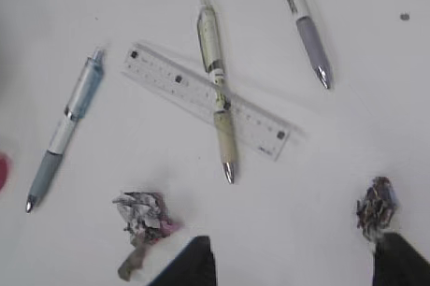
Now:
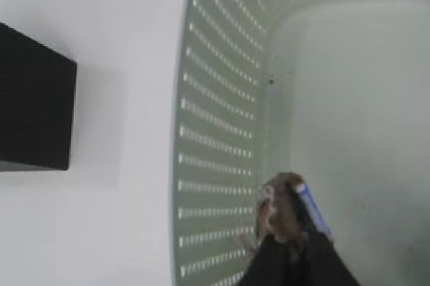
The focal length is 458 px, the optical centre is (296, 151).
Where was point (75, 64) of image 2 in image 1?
out of view
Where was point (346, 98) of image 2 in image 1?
out of view
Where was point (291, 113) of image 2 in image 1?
out of view
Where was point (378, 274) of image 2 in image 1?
out of view
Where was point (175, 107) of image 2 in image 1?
out of view
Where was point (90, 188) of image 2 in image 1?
out of view
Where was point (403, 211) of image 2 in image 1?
out of view
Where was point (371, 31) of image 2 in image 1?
out of view
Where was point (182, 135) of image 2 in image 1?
out of view
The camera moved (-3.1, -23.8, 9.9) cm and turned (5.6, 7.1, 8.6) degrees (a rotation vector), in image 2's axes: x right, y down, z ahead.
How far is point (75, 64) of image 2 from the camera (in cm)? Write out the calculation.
Match in image 1: out of view, so can't triangulate
Depth ≈ 29.7 cm
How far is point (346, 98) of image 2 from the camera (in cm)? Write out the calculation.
Match in image 1: out of view, so can't triangulate
Depth ≈ 26.6 cm
